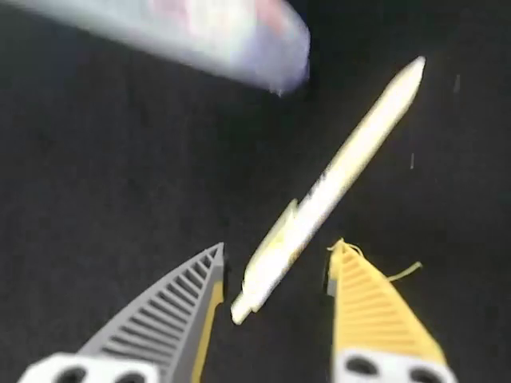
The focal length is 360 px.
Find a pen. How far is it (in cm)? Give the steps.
Pixel: (335, 179)
Opposite edges: (231, 314), (423, 56)
Span in pixels = √((423 - 231)² + (314 - 56)²) = 322 px
Real span ≈ 16.2 cm
Distance from the camera = focal length × real span / span in pixels = 360 × 16.2 / 322 = 18.1 cm
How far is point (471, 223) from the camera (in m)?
0.174
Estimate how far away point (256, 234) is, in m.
0.189
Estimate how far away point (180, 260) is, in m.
0.195
